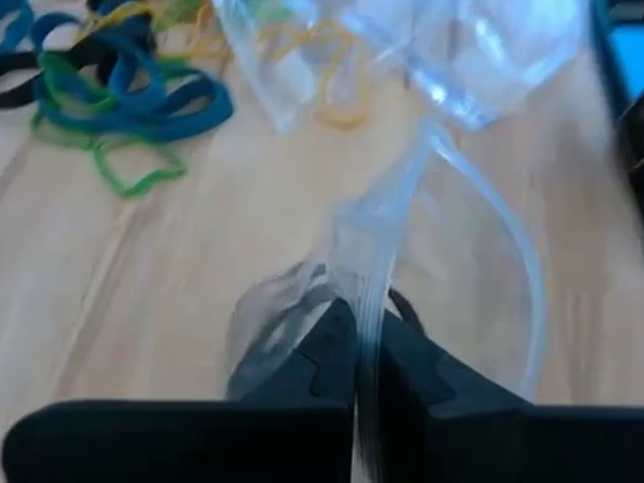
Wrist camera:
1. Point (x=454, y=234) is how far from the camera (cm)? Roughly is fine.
approx. 25 centimetres
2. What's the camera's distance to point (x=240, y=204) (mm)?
approx. 277 millimetres
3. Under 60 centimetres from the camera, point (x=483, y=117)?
yes
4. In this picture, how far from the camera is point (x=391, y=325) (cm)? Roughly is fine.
approx. 9 centimetres
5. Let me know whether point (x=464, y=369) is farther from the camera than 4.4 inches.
no
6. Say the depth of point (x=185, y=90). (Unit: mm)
approx. 317 millimetres
